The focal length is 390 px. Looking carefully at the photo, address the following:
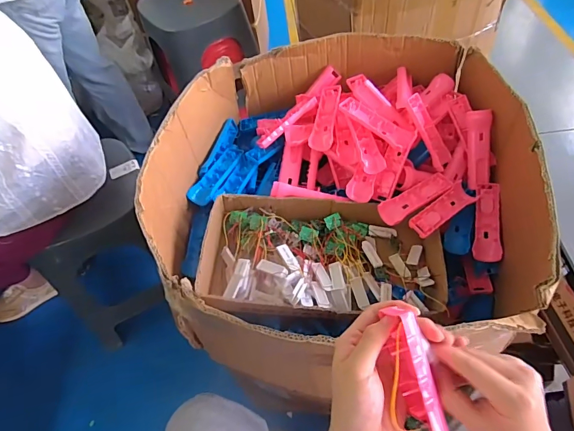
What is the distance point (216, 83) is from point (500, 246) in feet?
2.158

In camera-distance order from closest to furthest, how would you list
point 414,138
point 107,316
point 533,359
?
1. point 414,138
2. point 533,359
3. point 107,316

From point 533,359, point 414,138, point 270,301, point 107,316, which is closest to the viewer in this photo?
point 270,301

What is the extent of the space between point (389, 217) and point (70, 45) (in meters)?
1.233

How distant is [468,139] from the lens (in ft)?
2.534

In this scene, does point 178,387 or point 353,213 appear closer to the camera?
point 353,213

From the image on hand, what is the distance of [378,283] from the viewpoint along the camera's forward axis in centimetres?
69.3

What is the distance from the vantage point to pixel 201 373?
129.4cm

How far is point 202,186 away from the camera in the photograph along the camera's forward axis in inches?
32.93

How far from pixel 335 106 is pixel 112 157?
605mm

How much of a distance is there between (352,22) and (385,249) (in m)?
0.753

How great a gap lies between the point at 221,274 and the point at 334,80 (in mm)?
506

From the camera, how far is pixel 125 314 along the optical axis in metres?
1.289

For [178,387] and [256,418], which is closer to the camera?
[256,418]

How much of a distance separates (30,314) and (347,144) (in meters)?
1.255

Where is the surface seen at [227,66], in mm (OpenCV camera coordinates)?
(-123, -315, 847)

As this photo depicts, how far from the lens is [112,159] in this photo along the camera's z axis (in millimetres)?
1061

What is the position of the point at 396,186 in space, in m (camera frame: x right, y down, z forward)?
(0.218, -0.058, 0.764)

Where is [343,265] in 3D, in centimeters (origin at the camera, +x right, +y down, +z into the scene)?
(10.2, 8.9, 69.3)

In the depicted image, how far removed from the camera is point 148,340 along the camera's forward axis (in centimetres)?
129.6

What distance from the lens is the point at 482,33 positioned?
1.319m

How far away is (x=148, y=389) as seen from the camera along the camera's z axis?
1248 mm

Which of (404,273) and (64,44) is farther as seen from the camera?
(64,44)
